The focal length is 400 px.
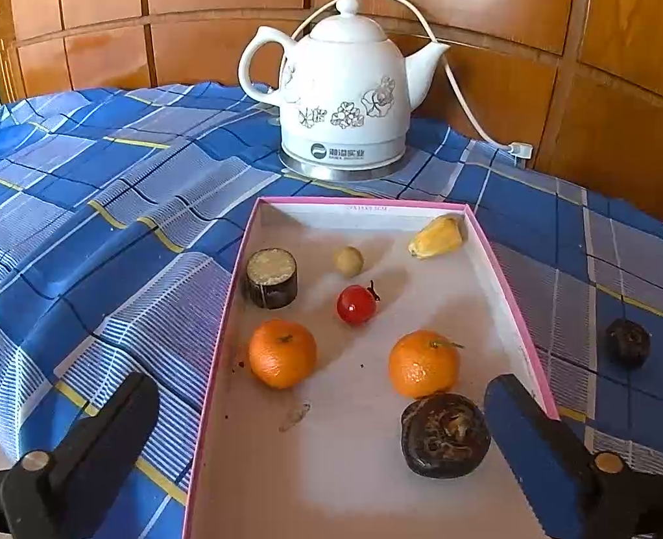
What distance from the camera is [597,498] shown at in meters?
0.056

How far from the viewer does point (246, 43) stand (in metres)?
0.601

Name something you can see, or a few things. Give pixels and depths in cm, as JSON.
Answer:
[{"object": "glossy dark wrinkled fruit", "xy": [446, 435], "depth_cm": 18.4}]

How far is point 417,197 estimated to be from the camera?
407mm

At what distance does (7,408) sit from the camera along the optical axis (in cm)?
20.1

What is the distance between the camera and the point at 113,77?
777 mm

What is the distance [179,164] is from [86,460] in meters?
0.416

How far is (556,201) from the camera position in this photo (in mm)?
430

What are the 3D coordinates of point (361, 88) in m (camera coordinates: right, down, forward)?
(0.031, -0.180, 0.368)

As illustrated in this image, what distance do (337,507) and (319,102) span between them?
0.354 metres

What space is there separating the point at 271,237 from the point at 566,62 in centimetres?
44.7

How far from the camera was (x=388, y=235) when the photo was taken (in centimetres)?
34.9

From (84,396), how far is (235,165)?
0.307m

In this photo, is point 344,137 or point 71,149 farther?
point 71,149

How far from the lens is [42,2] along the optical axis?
2.338ft

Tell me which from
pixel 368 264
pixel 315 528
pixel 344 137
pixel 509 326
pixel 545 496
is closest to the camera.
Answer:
pixel 545 496

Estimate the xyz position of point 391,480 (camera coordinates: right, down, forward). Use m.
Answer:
(0.032, 0.112, 0.190)

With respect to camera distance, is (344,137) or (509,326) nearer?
(509,326)
